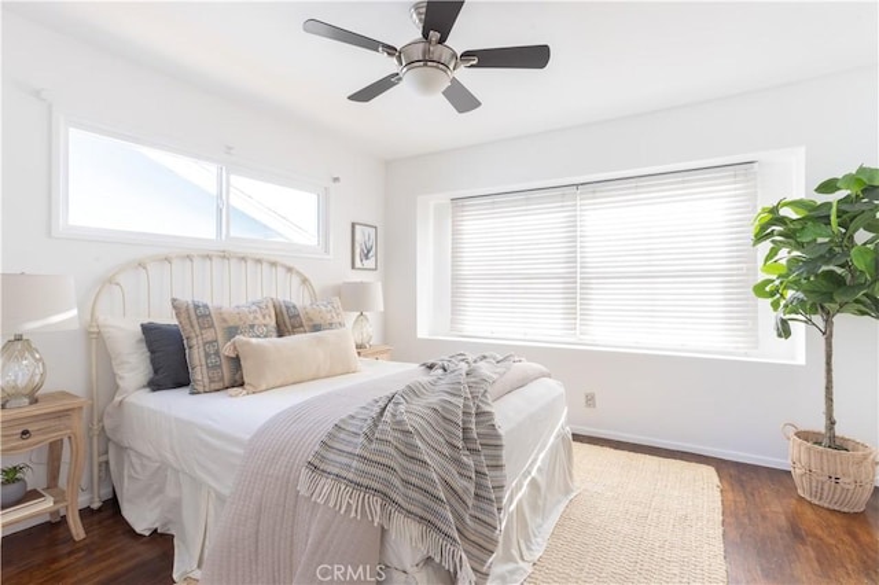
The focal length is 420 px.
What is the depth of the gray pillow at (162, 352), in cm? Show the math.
Edges: (160, 322), (169, 389)
Real size: about 36.4 cm
Size in the image = sqrt((169 - 160)^2 + (389 - 322)^2) = 68 px
Distance from the camera = focal length * real size / size in the image = 420 * 36.4 / 68 = 224.8 cm
